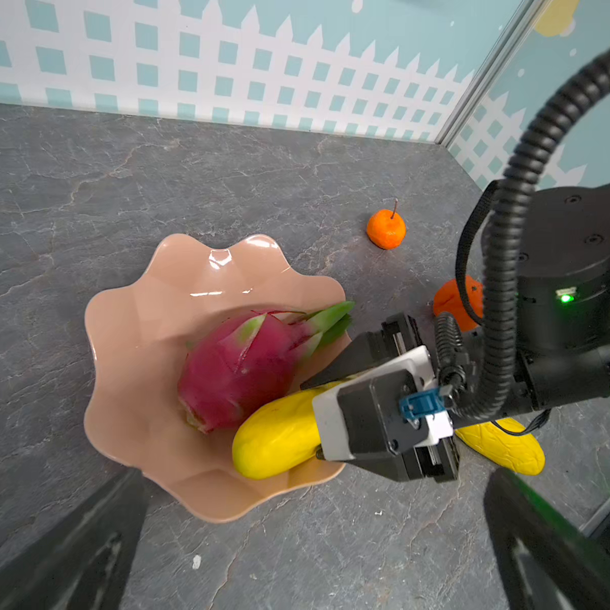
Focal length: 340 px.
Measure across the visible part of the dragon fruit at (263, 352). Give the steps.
Physical size: about 16.4 cm
Endpoints: (184, 405), (334, 305)
Apparent size = sqrt((334 - 184)^2 + (405 - 305)^2) = 180 px
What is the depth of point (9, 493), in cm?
24.7
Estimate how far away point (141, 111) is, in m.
0.564
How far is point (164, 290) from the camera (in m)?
0.333
